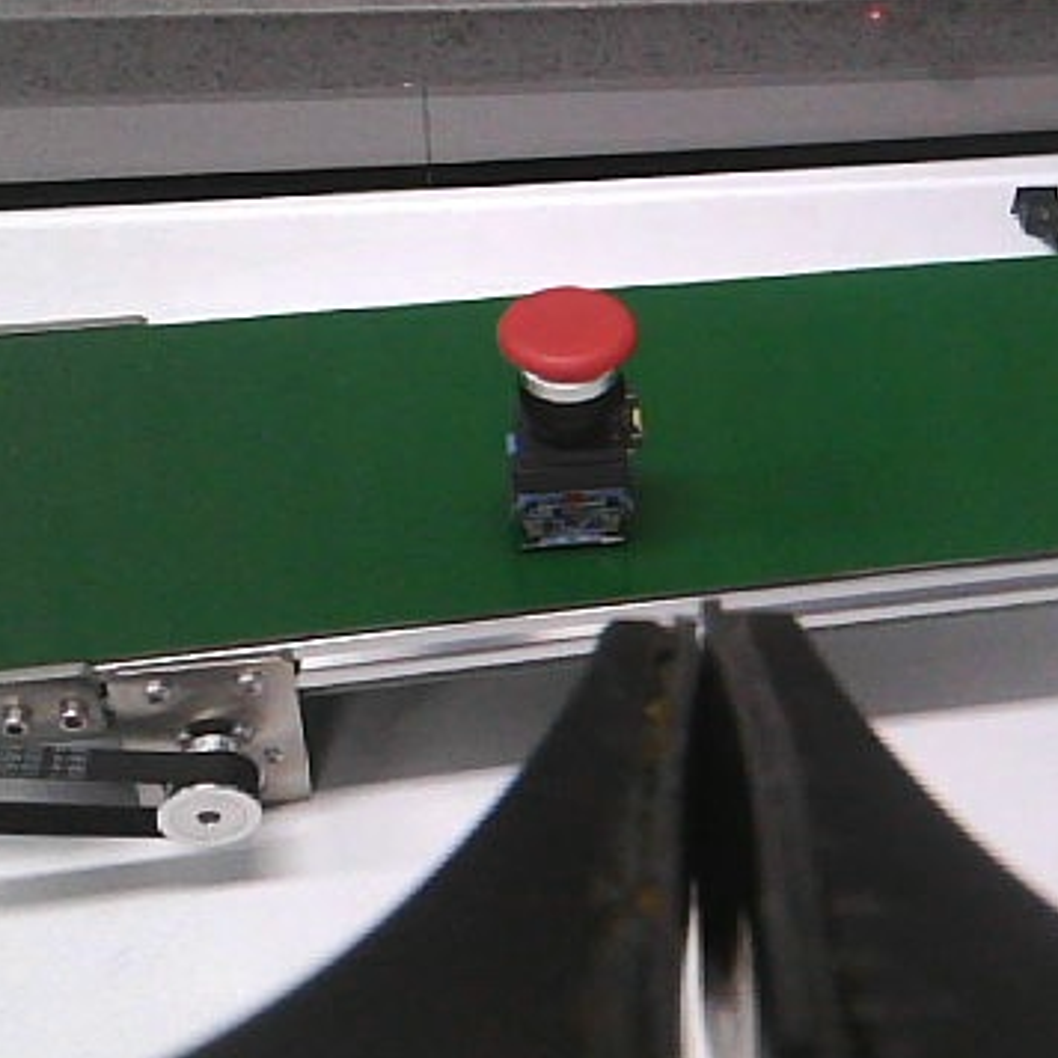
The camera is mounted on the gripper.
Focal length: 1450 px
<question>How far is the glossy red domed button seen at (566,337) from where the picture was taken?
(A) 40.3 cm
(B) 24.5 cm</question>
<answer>A</answer>
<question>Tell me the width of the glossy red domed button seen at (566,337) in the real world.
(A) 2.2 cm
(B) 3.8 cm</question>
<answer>B</answer>
